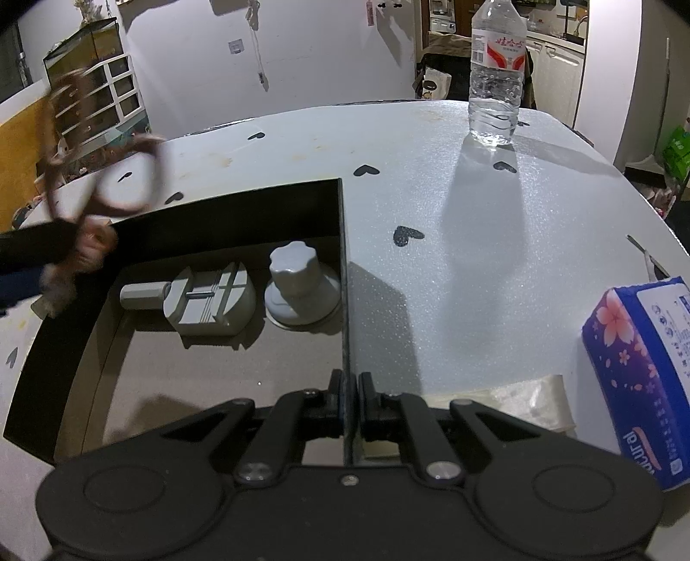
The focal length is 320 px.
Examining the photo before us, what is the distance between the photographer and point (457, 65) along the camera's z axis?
870 mm

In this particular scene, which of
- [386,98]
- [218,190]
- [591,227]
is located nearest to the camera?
[591,227]

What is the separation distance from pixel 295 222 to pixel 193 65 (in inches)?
49.13

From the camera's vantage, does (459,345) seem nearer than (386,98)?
Yes

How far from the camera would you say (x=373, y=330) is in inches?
7.60

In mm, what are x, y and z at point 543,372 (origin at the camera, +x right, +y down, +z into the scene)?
(113, 43, 162)

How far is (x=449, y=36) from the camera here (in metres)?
0.796

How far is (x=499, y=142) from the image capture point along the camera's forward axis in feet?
1.144

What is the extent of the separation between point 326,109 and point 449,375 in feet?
1.572

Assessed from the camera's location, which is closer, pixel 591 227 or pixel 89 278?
pixel 89 278

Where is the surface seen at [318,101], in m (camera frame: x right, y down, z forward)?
(-0.130, -0.758, 1.064)

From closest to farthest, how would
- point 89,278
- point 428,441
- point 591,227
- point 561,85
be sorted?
point 428,441
point 89,278
point 591,227
point 561,85

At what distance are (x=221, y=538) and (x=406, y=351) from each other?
6.11 inches

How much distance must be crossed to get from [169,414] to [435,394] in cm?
15.6

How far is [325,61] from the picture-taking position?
945 millimetres

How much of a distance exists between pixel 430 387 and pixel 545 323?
0.091m

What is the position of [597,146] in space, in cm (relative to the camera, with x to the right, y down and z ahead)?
(132.6, -82.5, 120.4)

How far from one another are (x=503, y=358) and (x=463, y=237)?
108 millimetres

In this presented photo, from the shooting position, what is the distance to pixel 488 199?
27.2 centimetres

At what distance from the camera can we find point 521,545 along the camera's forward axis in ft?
0.104

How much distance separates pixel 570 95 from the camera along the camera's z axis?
1.283m

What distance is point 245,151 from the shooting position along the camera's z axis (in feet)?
1.293

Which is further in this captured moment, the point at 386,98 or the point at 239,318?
the point at 386,98
